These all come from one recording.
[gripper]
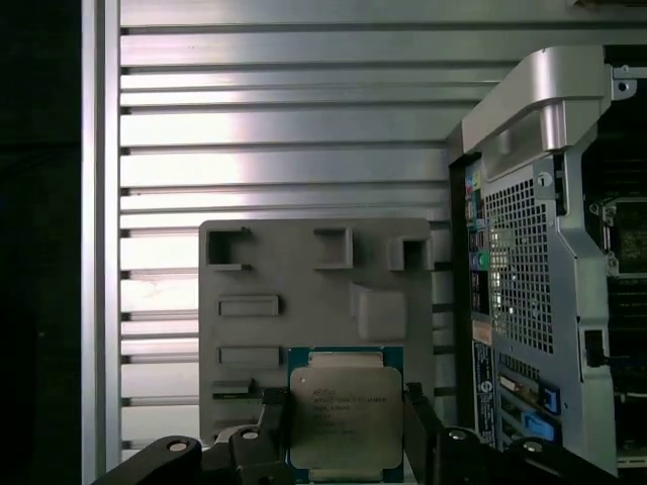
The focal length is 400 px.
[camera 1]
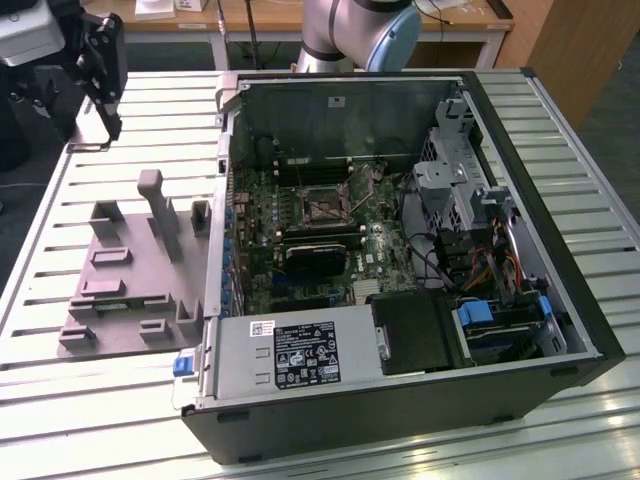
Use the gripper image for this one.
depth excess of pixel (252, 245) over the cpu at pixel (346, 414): 9 in
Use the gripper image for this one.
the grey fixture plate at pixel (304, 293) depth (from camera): 15 in
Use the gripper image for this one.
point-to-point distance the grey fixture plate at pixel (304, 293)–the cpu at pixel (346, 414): 9 in
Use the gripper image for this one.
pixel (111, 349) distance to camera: 15 in
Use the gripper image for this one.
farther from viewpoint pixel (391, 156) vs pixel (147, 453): pixel (391, 156)
